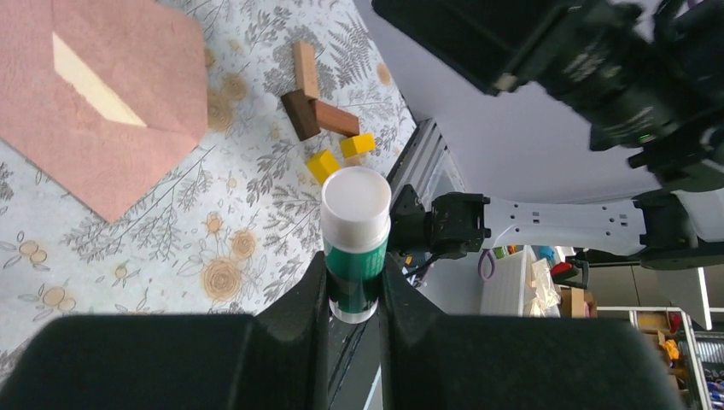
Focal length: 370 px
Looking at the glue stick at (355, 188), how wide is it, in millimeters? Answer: 17 millimeters
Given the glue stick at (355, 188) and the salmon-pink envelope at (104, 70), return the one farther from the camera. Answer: the salmon-pink envelope
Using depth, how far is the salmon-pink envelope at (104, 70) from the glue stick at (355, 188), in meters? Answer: 0.316 meters
